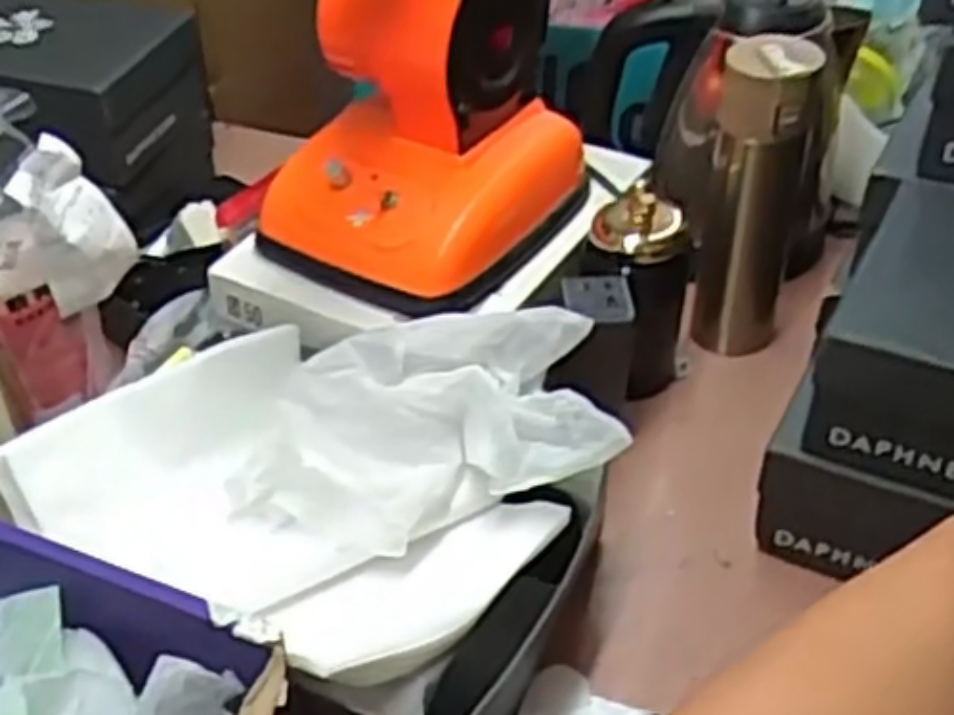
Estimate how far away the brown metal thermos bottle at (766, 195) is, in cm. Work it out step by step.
Endpoints: (778, 34), (729, 357)
Actual size ~ 24.4 cm
Size in pixels = sqrt((778 - 729)**2 + (357 - 34)**2) = 327 px
Focal length ~ 1220 px
Depth = focal length * actual size / size in pixels = 1220 * 24.4 / 327 = 91.0 cm
